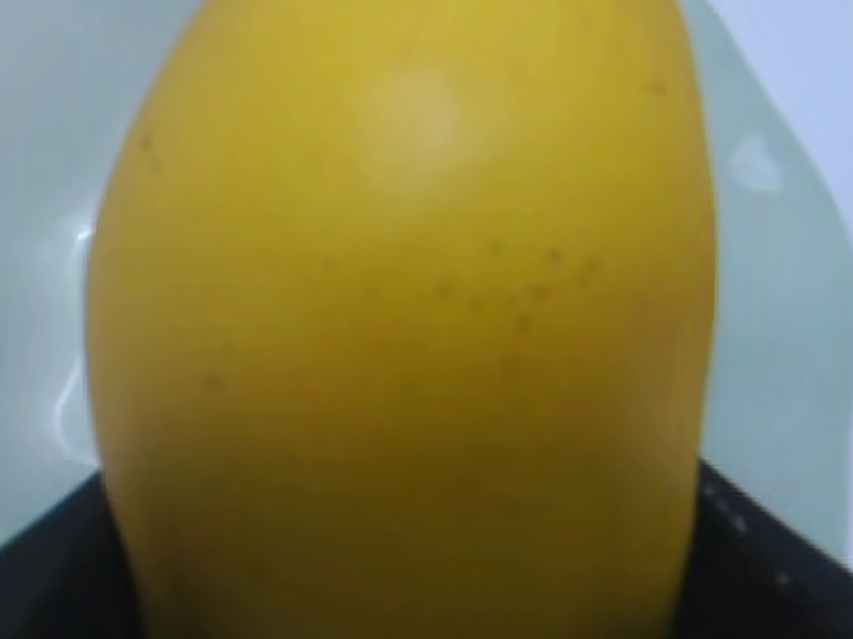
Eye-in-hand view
Query: to get to the yellow mango at (401, 275), which way does the gripper go and how far on each axis
Answer in cm. Tell me briefly.
Result: Looks like 0.1 centimeters left, 5.0 centimeters up and 3.6 centimeters back.
